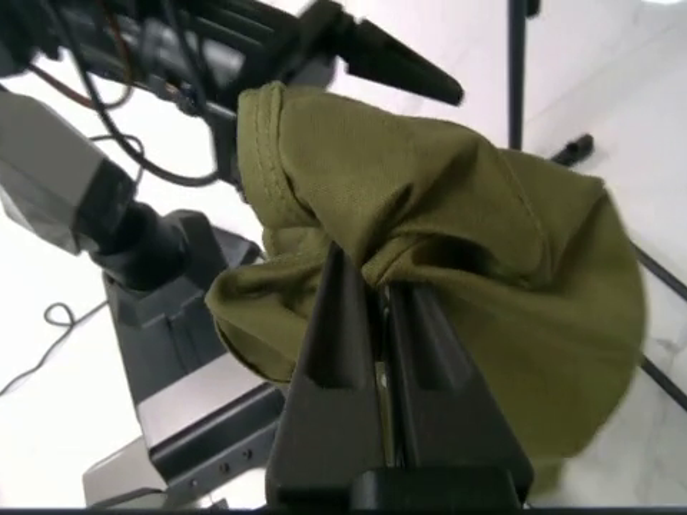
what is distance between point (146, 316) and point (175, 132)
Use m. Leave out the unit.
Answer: 1.075
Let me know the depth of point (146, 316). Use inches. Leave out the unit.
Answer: 20.3
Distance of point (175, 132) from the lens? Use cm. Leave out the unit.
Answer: 143.5
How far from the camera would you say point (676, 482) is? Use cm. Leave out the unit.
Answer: 71.3
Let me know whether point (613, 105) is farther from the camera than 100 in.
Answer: no
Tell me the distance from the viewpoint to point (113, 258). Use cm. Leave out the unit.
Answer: 47.0
